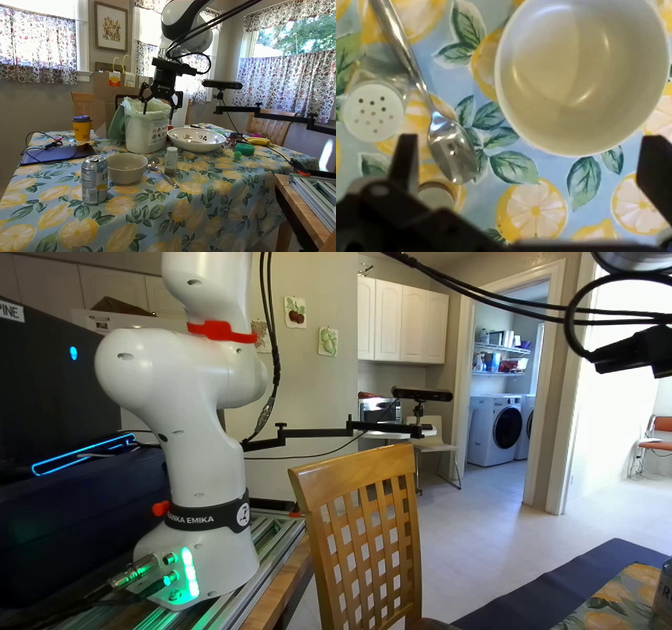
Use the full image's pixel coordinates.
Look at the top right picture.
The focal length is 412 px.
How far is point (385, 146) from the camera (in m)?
0.38
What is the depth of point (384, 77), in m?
0.28
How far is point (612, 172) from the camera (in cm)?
42.2
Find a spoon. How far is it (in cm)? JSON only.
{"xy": [397, 28], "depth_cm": 35.1}
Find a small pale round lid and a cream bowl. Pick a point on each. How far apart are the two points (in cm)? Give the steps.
Small pale round lid: at (436, 195), depth: about 38.8 cm
Cream bowl: at (581, 68), depth: about 37.9 cm
Offset across the image: about 17.8 cm
Depth offset = 38.8 - 37.9 = 0.9 cm
Straight-line distance = sqrt(offset across the image^2 + depth offset^2) = sqrt(17.8^2 + 0.9^2) = 17.8 cm
